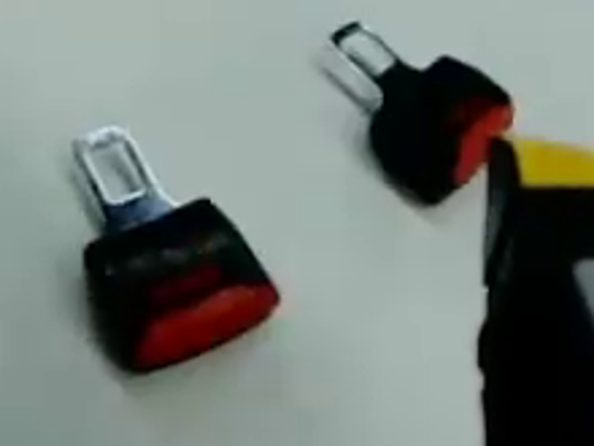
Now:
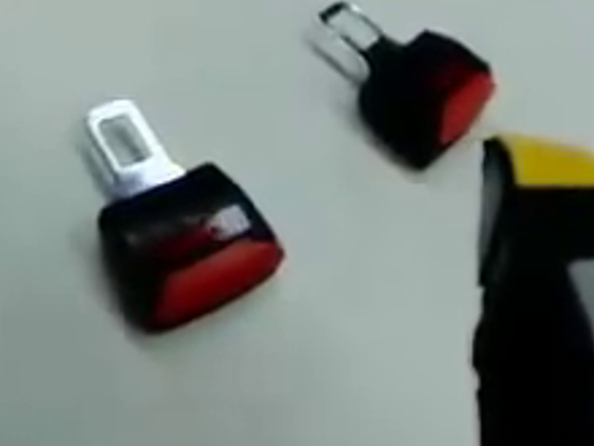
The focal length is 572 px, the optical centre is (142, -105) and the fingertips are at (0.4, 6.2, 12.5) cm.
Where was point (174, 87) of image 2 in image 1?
[174, 107]
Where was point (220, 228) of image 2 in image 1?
[211, 270]
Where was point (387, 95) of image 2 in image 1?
[400, 126]
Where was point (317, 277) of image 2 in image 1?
[316, 320]
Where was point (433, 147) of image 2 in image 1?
[447, 184]
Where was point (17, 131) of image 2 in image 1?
[10, 152]
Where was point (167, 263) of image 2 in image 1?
[155, 305]
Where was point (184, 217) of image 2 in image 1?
[175, 256]
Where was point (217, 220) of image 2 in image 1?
[209, 261]
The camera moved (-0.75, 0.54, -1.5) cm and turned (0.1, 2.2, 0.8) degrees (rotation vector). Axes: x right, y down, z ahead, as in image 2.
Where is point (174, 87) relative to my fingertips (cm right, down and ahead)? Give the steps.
Match in image 1: (174, 107)
Lens distortion: too large to triangulate
Estimated depth ≈ 22.7 cm
Right of the camera ≈ 1.3 cm
Down from the camera ≈ 7.9 cm
From the fingertips = (right, down, depth) - fingertips = (1.3, 7.9, 22.7) - (0.4, 6.2, 12.5) = (0.9, 1.7, 10.2) cm
Between the fingers? no
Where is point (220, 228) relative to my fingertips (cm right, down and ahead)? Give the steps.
Match in image 1: (211, 270)
Lens distortion: too large to triangulate
Estimated depth ≈ 15.2 cm
Right of the camera ≈ 2.4 cm
Down from the camera ≈ 10.1 cm
From the fingertips = (right, down, depth) - fingertips = (2.4, 10.1, 15.2) - (0.4, 6.2, 12.5) = (2.0, 3.9, 2.7) cm
Between the fingers? no
